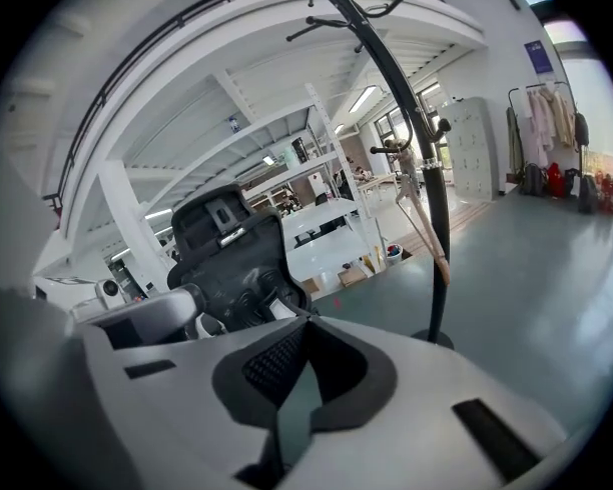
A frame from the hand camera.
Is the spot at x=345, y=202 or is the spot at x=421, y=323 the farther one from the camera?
The spot at x=345, y=202.

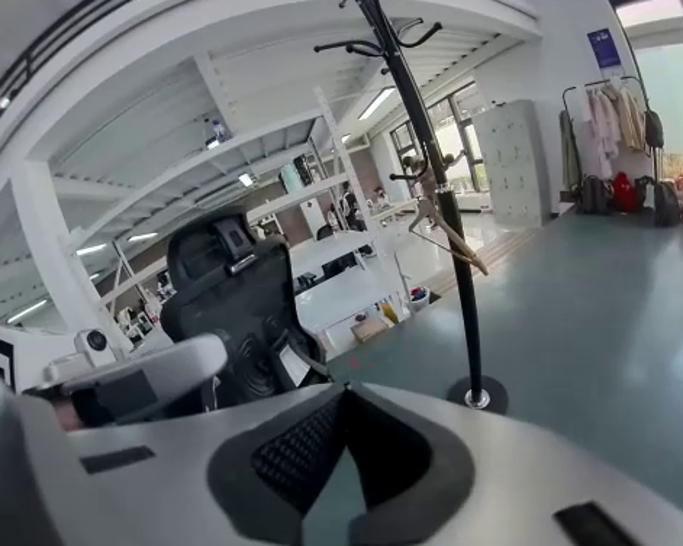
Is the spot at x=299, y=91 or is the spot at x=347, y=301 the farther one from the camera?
The spot at x=299, y=91.

